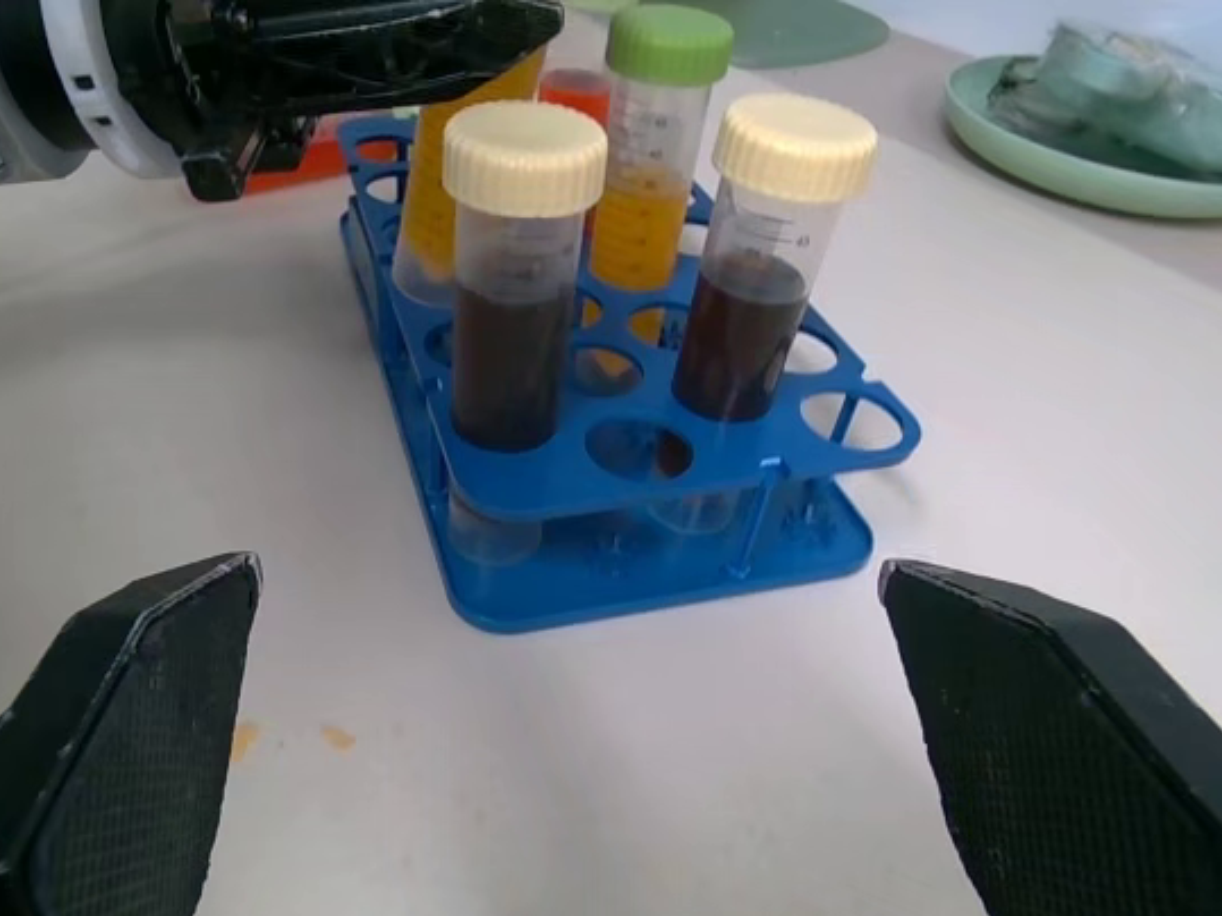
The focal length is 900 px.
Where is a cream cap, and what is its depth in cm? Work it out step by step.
Position in the image: (524, 159)
Opposite edges: (443, 159), (606, 159)
Size in pixels = 606 - 443 = 163 px
Actual size ~ 3.2 cm
Depth = focal length * actual size / size in pixels = 900 * 3.2 / 163 = 17.7 cm
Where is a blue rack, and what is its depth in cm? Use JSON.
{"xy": [588, 504], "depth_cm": 20.8}
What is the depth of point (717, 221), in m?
0.20
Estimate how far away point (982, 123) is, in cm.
46.5
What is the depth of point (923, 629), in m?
0.09
